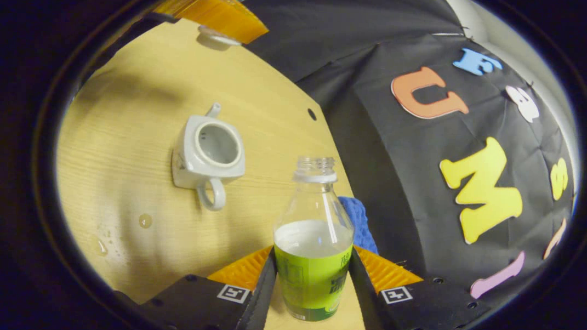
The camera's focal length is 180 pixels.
Please report the distance between the lens and the point at (x=348, y=204).
Answer: 478 mm.
Checking: how far is the point at (x=178, y=216) from my camera right now?
Answer: 162 mm.
Is the point at (x=432, y=260) more distant from the camera than 820 mm?
Answer: No.
I want to know how far the point at (x=359, y=162) is from the camera.
Answer: 678 mm.
How far off is the point at (x=349, y=89) from whoever took this picture?
Answer: 830 mm.
